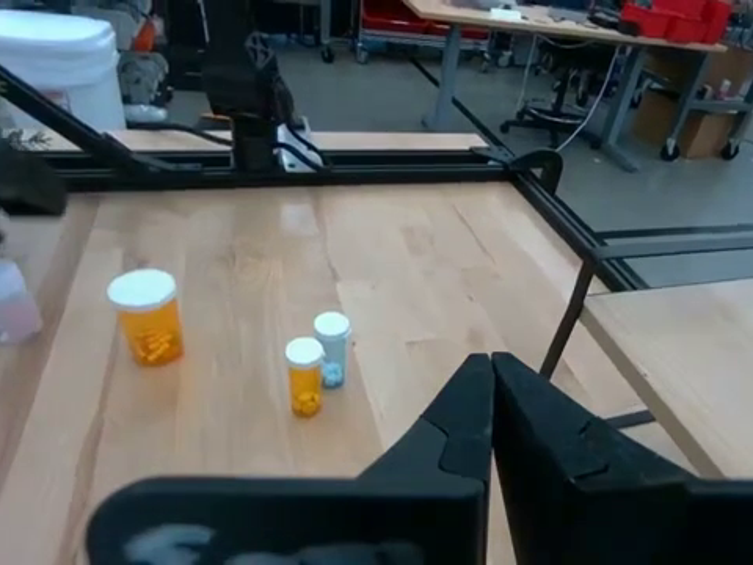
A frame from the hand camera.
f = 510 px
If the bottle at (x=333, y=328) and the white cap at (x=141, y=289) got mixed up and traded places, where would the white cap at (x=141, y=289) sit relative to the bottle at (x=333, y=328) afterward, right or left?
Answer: Right.
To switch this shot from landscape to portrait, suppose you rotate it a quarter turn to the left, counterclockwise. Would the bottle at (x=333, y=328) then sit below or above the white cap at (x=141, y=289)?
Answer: Above.
